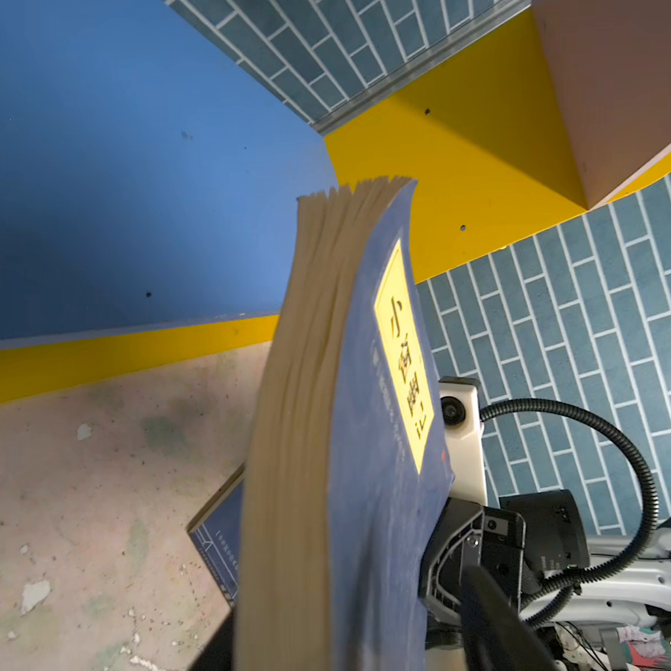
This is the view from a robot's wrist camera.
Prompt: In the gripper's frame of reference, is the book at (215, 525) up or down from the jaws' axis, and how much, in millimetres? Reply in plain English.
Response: The up/down offset of the book at (215, 525) from the tool axis, in the tool frame, is 180 millimetres down.

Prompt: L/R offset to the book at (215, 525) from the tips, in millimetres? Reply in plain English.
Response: The sideways correction needed to align the end effector with the book at (215, 525) is 131 millimetres to the left.

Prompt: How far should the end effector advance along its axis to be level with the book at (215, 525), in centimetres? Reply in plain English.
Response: For the fingertips to be even with the book at (215, 525), the arm must advance 18.1 centimetres.

